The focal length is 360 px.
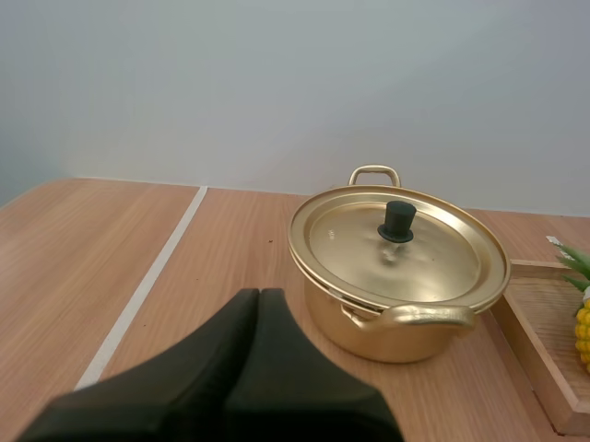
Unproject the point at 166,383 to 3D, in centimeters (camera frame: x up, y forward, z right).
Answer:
(-2.7, 5.9, -2.2)

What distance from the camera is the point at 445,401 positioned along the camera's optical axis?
247 millimetres

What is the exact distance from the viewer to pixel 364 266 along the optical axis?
0.26m

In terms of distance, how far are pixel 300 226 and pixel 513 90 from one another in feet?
1.05

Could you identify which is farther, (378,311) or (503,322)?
(503,322)

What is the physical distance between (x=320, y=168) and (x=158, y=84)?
0.22 meters

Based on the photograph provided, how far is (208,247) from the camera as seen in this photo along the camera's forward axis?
0.38 m

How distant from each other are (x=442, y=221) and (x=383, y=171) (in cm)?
8.1

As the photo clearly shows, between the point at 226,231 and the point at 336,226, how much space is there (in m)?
0.16

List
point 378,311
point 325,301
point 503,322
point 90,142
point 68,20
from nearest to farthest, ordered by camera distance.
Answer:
point 378,311
point 325,301
point 503,322
point 68,20
point 90,142

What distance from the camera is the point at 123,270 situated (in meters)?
0.34

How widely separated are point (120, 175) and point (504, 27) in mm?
504

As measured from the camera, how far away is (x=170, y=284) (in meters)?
0.33

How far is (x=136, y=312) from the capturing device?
0.972 feet

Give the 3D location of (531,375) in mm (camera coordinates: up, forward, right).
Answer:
(-115, 263, 170)

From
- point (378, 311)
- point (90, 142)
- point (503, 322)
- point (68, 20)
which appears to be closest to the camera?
point (378, 311)

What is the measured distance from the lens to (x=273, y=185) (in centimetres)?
49.3

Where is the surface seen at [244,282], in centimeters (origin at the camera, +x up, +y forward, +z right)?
(-5.9, 33.8, -5.3)

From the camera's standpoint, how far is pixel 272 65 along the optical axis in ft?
1.35

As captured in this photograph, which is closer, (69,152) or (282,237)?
(282,237)

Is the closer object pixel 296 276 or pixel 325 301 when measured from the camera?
pixel 325 301

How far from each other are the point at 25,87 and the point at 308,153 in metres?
0.36

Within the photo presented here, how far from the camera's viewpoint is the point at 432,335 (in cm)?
23.5
